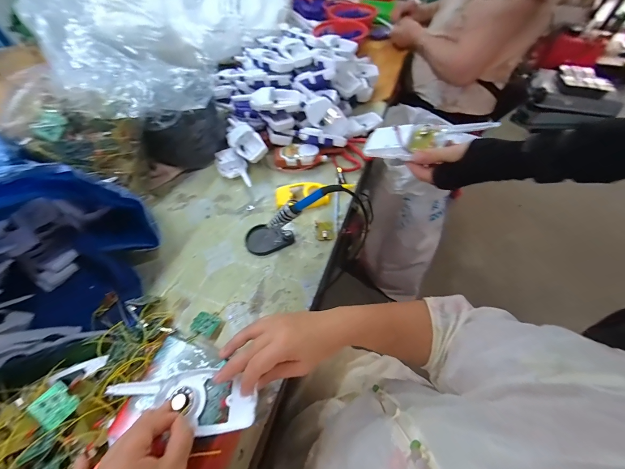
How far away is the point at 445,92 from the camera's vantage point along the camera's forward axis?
35.57 inches

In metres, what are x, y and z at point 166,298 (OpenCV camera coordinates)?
(-0.253, 0.111, 0.459)

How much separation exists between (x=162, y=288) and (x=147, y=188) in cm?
26.0

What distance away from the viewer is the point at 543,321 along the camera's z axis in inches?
51.23

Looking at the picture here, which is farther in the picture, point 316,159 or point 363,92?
point 363,92

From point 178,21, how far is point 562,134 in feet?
3.179

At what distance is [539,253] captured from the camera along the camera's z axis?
44.55 inches

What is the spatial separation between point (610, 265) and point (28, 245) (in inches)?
65.30

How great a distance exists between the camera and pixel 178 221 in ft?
1.825

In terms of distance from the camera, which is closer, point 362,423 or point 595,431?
point 595,431

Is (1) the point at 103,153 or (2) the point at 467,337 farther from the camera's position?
(1) the point at 103,153

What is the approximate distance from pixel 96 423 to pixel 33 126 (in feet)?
1.472

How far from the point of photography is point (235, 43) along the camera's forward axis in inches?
31.57

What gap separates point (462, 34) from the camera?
0.787m

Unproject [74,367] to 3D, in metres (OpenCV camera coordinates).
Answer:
(-0.328, 0.183, 0.365)

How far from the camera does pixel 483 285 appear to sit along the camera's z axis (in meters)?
1.408

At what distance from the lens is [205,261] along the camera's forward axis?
19.85 inches

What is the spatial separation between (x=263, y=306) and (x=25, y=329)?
370 mm

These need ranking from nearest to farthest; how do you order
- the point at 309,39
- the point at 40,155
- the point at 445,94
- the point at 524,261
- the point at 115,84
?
the point at 115,84, the point at 40,155, the point at 309,39, the point at 445,94, the point at 524,261

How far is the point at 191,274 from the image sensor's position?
0.490m

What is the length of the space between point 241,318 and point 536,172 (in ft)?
1.425

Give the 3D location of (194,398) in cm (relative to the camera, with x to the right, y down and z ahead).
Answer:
(-12.9, 18.0, 29.2)

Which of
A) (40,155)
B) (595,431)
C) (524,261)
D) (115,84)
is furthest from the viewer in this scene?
(524,261)
